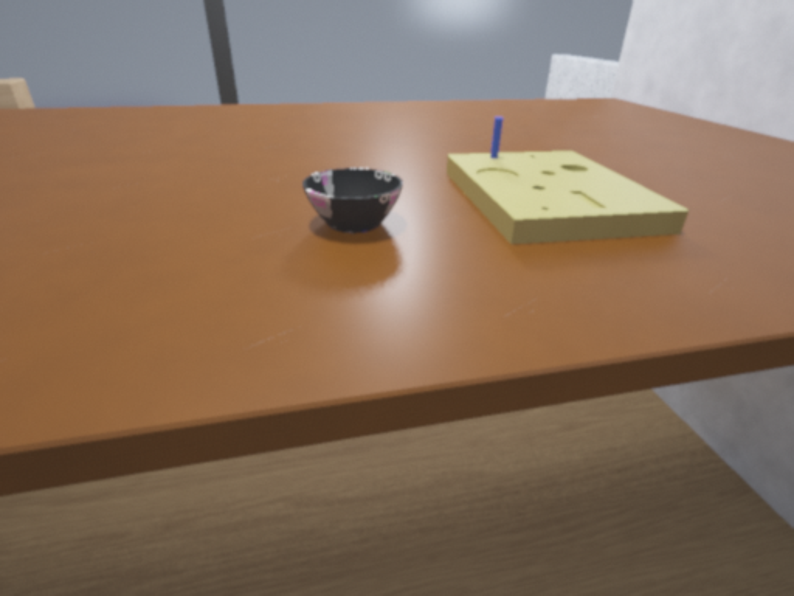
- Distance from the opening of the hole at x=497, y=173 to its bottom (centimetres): 0.3cm
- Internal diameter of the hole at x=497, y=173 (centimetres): 4.5cm
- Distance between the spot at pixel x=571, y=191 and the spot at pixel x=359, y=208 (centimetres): 21.4cm
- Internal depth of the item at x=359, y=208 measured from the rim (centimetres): 3.5cm
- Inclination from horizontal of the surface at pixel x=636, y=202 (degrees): 0°
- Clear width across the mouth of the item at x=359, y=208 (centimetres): 8.4cm
